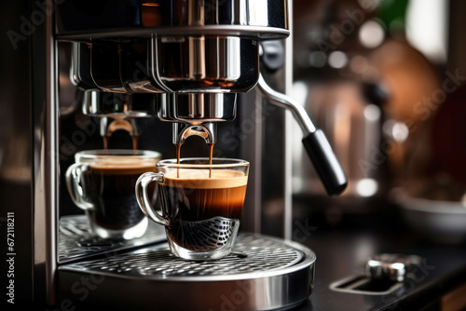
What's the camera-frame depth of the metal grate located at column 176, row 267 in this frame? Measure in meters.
0.690 meters
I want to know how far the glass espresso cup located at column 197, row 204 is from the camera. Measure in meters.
0.696 meters
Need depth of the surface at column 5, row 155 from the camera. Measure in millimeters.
697 millimeters
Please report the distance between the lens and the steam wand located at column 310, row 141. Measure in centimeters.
69.9 centimeters
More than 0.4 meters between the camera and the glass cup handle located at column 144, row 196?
Yes
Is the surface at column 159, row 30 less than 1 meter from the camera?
Yes
